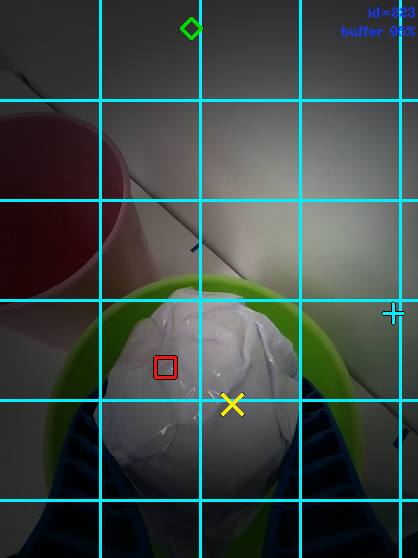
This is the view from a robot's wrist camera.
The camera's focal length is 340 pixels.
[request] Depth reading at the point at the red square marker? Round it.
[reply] Close to 4 inches.
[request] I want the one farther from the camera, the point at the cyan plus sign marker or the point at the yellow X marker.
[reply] It would be the point at the cyan plus sign marker.
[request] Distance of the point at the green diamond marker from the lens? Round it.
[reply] Somewhere near 9 inches.
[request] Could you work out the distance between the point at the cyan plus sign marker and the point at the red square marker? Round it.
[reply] Looks like 9 inches.
